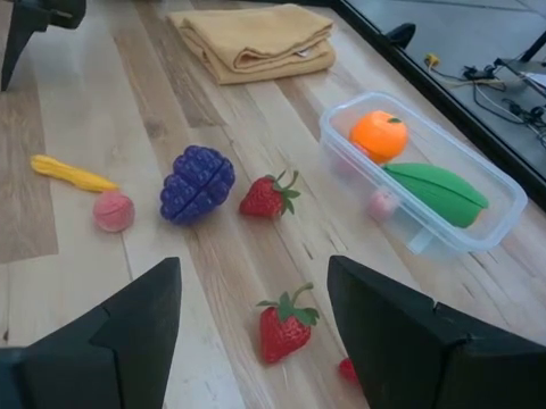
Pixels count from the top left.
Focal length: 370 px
Assuming the gripper stays put, which way should the strawberry @ (286, 322) be moved to align with it? Pick left or right.
1. right
2. left
2.
Based on the image, should the gripper go left or right to approach the orange fruit @ (380, 132)?
1. right
2. left
1.
Destination is the strawberry @ (286, 322). Moving the orange fruit @ (380, 132) there: closer to the camera or farther from the camera?
1. farther
2. closer
2.
To place the orange fruit @ (380, 132) at the strawberry @ (286, 322), would a person move it down or up in the picture?
1. down
2. up
1.
